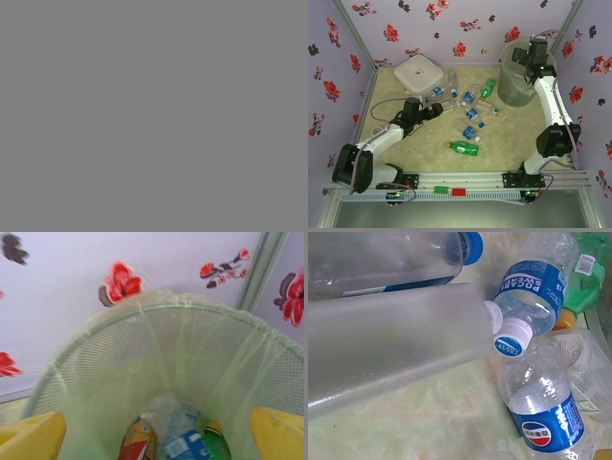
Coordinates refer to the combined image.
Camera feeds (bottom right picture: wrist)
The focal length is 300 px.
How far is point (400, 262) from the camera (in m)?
0.18
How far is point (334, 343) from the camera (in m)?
0.14
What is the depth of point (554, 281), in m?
0.27
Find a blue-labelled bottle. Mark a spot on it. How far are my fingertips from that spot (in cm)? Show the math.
Where the fingertips would meet: at (440, 445), depth ≈ 9.5 cm
Blue-labelled bottle: at (548, 424), depth ≈ 25.3 cm
Ahead = object depth - fingertip depth = 25.3 - 9.5 = 15.8 cm
Right of the fingertips ≈ 9.3 cm
Down from the fingertips ≈ 3.2 cm
Straight-line distance = √(ahead² + right² + down²) = √(15.8² + 9.3² + 3.2²) = 18.6 cm
